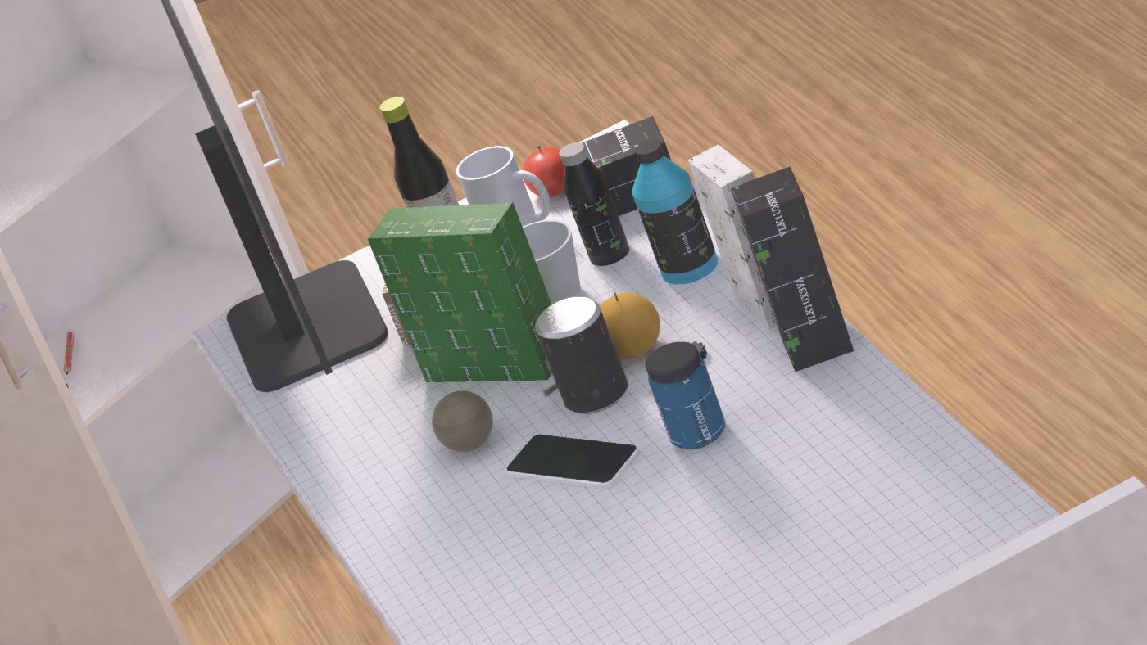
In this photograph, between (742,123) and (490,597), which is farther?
(742,123)

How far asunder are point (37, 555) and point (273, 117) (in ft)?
5.229

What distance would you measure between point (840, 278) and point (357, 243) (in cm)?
92.5

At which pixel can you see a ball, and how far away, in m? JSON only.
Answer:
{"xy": [462, 421], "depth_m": 3.604}

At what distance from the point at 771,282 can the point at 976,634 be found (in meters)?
0.641

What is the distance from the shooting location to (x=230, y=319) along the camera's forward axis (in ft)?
13.233

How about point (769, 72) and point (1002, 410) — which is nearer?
point (1002, 410)

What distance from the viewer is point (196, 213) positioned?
4835 mm

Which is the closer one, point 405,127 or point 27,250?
point 405,127

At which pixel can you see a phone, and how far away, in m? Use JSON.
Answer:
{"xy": [573, 461], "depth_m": 3.551}

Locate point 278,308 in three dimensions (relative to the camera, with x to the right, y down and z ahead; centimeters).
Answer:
(-34.8, -1.6, 392.6)

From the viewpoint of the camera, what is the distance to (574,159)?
3817mm

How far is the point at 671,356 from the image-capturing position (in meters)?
3.481

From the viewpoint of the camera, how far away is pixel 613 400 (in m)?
3.625

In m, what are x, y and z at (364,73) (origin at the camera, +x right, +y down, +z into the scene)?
(-0.374, -0.446, 5.955)

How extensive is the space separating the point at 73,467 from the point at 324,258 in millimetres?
1217

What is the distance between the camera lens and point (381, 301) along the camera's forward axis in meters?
3.976

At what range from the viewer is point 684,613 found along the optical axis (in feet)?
10.770

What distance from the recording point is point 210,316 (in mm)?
4707
